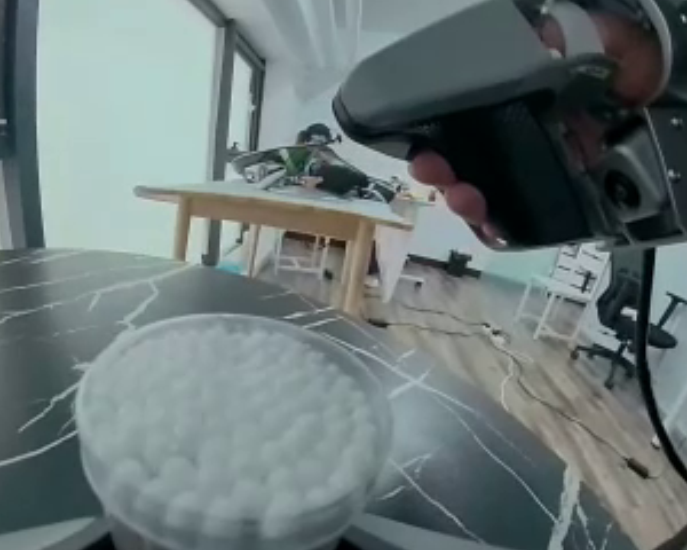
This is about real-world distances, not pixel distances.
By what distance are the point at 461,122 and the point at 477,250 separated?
4215 millimetres

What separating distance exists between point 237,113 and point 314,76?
145.0cm

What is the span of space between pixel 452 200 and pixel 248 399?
13.0 centimetres

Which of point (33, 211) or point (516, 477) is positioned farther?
point (33, 211)

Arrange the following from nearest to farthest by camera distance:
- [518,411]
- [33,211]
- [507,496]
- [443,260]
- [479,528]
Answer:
[479,528]
[507,496]
[33,211]
[518,411]
[443,260]

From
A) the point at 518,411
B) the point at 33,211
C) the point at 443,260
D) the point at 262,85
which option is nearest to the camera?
the point at 33,211

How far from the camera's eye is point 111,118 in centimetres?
110.7

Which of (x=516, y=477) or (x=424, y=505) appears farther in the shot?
(x=516, y=477)

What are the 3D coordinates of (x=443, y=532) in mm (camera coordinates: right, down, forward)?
(47, 99, 121)

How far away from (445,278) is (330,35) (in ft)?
8.313

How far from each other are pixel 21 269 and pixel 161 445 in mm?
361

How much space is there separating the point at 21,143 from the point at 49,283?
2.510 feet

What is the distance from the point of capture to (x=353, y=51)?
10.759ft

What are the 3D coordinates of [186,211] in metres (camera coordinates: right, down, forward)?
(-0.473, -0.214, 1.013)

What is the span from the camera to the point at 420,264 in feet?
13.759

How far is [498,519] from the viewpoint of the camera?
13.2cm

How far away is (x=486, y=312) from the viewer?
3.029 metres

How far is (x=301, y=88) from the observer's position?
144.46 inches

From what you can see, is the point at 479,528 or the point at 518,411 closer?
the point at 479,528

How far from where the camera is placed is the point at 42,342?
0.157 m

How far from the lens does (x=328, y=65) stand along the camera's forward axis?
12.002 feet

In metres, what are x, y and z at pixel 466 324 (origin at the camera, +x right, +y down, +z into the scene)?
(0.907, 0.336, 2.634)

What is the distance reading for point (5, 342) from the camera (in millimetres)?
144
